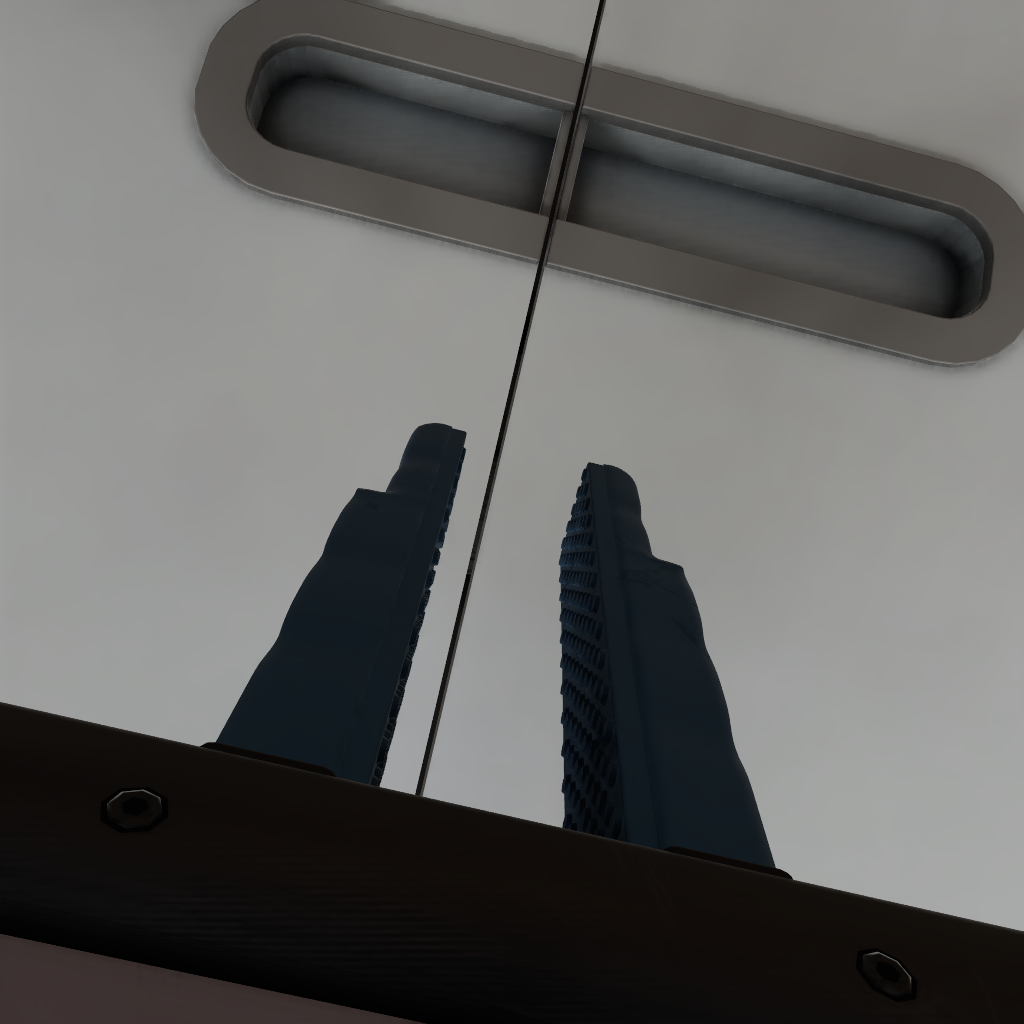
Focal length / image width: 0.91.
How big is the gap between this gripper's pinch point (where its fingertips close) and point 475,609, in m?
0.054

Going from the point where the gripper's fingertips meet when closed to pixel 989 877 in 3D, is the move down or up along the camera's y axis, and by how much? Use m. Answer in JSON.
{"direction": "down", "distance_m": 0.102}

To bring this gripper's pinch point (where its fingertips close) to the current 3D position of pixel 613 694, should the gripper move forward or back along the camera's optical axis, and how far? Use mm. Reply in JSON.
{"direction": "back", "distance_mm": 88}

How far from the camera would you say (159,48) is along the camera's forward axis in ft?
0.903

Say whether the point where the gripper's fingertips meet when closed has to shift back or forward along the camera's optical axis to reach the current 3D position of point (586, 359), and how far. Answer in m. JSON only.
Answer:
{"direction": "forward", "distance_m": 0.062}

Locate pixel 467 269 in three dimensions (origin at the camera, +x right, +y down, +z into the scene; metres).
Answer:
(-0.013, -0.070, 0.271)

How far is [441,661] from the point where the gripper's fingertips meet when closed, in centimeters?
6.2

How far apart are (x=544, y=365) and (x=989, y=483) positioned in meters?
0.136

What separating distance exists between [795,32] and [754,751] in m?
0.225

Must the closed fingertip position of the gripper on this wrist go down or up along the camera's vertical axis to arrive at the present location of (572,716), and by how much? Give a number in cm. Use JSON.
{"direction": "down", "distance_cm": 3.6}

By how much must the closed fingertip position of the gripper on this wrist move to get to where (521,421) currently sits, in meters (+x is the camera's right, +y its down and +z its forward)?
(0.002, -0.022, 0.056)

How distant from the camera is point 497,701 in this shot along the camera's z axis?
0.248 meters

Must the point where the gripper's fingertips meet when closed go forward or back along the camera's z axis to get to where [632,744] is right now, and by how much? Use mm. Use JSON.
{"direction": "back", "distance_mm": 97}

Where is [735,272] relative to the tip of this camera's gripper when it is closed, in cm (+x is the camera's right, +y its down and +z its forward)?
(6.6, -6.7, 6.9)

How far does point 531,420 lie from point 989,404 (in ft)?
0.455

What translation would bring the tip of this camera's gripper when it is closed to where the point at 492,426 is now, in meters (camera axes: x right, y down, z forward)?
(-0.006, -0.020, 0.055)

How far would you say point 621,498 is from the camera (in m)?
0.186

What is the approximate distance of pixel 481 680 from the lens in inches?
9.79

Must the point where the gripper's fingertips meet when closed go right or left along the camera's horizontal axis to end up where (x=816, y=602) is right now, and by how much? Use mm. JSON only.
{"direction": "right", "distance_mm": 85}

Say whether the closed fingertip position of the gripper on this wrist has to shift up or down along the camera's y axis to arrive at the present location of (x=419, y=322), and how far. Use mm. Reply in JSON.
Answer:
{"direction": "up", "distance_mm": 50}
